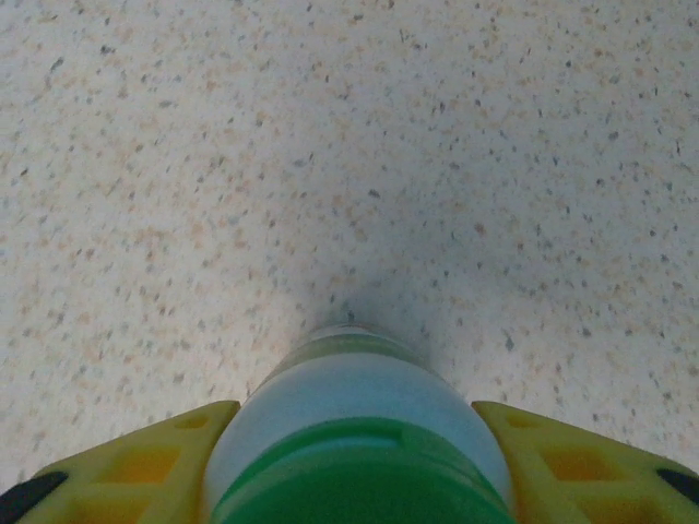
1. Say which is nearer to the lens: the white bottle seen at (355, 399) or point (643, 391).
white bottle seen at (355, 399)
